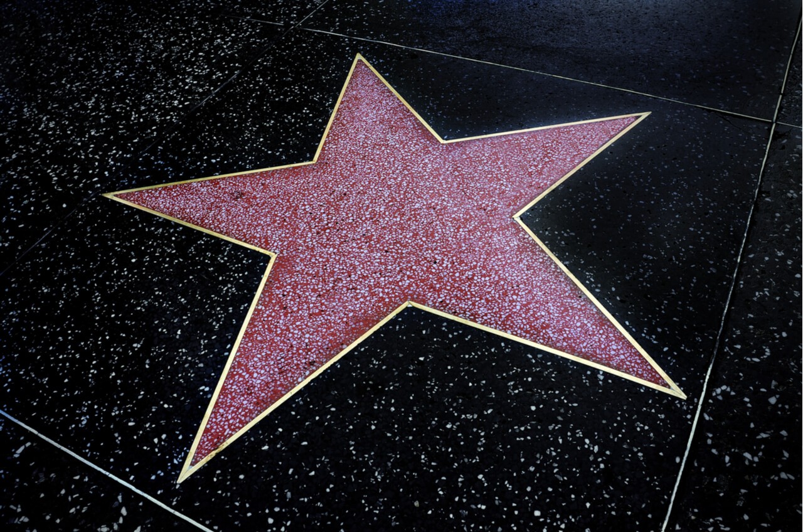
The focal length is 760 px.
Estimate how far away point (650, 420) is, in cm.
91.5
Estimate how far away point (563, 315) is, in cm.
100.0
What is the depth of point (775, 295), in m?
1.03
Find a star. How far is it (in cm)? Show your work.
Position in the image: (396, 248)
Edges: (111, 195), (645, 115)
Apparent size = √((645 − 111)² + (195 − 115)²) = 540 px
Actual size ≈ 78.0 cm
Depth = focal length × actual size ÷ apparent size = 760 × 78.0 ÷ 540 = 109.8 cm
